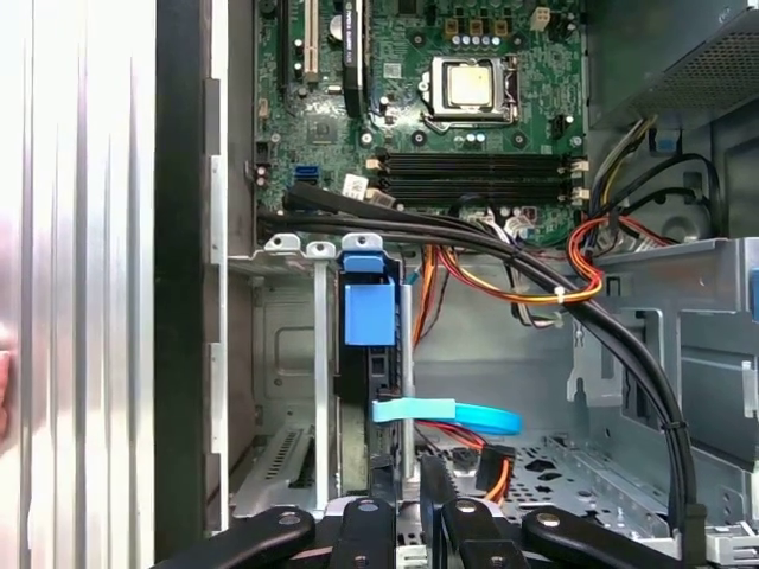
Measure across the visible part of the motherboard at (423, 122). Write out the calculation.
Physical size ~ 24.5 cm
Opposite edges: (255, 122), (584, 122)
Size in pixels = 584 - 255 = 329 px
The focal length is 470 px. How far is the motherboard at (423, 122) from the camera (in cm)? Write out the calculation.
Distance from the camera = focal length * physical size / size in pixels = 470 * 24.5 / 329 = 35.0 cm
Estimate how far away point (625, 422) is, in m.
0.30
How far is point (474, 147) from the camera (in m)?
0.35
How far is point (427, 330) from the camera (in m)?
0.36
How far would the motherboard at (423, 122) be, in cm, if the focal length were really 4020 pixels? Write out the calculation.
Distance from the camera = focal length * physical size / size in pixels = 4020 * 24.5 / 329 = 299.4 cm
